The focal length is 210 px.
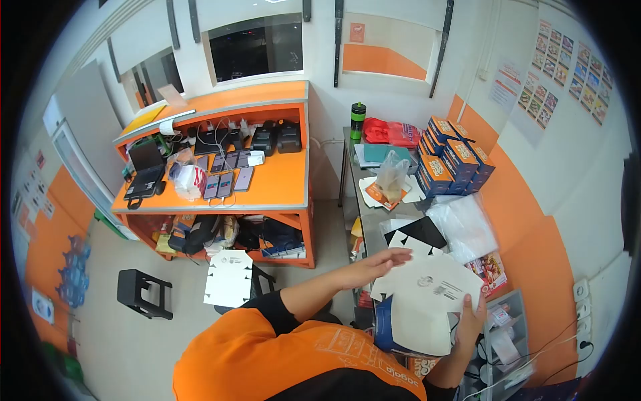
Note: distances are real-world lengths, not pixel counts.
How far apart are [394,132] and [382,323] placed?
42.51 inches

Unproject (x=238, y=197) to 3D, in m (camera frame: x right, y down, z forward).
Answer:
(-0.406, -0.029, 0.917)

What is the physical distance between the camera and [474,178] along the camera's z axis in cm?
82.2

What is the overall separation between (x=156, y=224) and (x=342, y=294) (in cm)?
160.7

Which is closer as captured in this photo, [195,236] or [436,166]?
[436,166]

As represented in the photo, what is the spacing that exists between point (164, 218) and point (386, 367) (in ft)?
6.079

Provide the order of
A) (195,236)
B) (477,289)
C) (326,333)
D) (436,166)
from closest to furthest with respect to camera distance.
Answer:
(326,333)
(477,289)
(436,166)
(195,236)

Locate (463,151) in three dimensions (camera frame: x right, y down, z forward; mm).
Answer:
(659, -246, 784)

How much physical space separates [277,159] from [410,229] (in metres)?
2.153

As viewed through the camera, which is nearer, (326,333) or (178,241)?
(326,333)

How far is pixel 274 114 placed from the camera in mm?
1193

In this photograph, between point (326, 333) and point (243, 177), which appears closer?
point (326, 333)

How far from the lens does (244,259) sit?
1.084m

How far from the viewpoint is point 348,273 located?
39.6 centimetres

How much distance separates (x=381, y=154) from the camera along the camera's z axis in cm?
106.2

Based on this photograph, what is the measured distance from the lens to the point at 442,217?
0.828 metres

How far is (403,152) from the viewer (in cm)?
106.9

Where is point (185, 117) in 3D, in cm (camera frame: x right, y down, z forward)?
(-75.8, -47.5, 85.9)

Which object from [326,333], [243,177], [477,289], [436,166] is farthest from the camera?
[243,177]

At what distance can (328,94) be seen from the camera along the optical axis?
1.130m

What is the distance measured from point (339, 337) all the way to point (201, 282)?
1477 millimetres

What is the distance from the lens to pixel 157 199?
0.893m

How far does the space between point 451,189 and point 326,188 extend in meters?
1.141
